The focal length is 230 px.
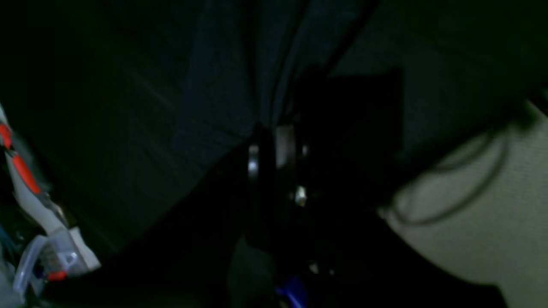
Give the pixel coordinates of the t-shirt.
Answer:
[222,85]

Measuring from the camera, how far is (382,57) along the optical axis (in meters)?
0.116
